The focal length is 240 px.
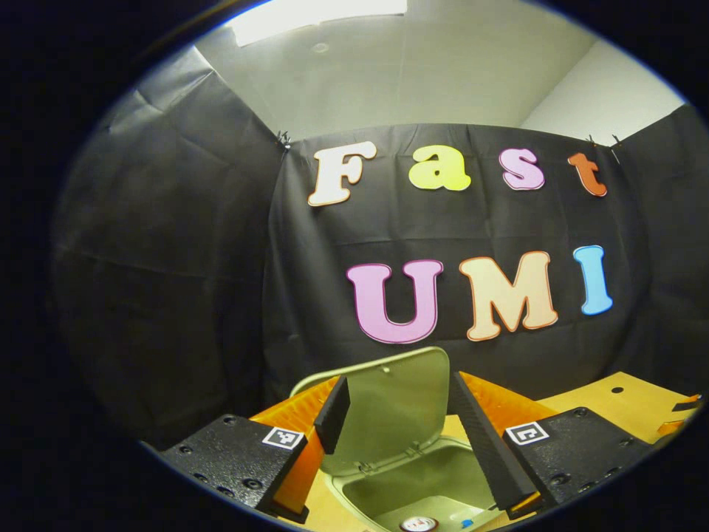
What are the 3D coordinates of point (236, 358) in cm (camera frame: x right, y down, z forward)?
(-37.2, 30.8, 59.7)

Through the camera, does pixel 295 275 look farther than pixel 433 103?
No

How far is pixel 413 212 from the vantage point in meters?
0.76

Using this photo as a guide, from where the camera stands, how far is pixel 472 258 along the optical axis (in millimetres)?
674

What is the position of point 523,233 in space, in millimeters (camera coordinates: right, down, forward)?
(570, -133, 639)

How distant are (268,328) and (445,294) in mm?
616

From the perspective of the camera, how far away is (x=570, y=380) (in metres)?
0.48

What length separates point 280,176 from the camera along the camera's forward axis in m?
0.93

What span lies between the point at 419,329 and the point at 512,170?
2.544 feet

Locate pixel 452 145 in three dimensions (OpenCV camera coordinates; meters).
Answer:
(0.374, -0.571, 0.781)

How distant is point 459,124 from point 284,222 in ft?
2.94

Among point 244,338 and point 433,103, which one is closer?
point 244,338

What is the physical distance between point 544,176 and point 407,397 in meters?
1.00

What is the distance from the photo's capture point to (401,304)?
708mm

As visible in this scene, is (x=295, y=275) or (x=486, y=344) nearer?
(x=486, y=344)

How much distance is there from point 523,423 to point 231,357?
0.72 meters

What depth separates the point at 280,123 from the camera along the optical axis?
1.84m

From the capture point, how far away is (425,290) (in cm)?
69.6

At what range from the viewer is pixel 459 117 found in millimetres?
1587

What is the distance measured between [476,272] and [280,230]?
71.8 cm

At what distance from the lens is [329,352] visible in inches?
29.06
